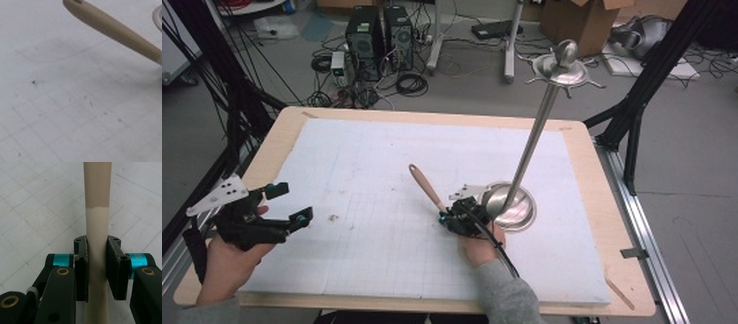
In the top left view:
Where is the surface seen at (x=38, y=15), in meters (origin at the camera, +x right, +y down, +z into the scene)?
(-0.057, -0.087, 0.442)

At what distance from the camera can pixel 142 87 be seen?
1.235 feet

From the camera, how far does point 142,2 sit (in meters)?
0.54

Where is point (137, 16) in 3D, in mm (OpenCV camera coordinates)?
(79, -94, 505)

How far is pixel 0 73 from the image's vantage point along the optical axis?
0.34m

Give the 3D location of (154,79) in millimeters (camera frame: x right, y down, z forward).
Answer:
(79, -2, 394)

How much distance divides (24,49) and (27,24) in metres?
0.05

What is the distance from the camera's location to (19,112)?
30.3 cm

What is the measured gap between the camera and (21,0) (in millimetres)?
461

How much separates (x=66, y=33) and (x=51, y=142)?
174 mm

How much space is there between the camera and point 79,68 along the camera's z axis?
37.5 centimetres

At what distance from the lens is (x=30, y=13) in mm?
440

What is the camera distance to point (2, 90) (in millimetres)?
319

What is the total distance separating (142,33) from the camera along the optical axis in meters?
0.47
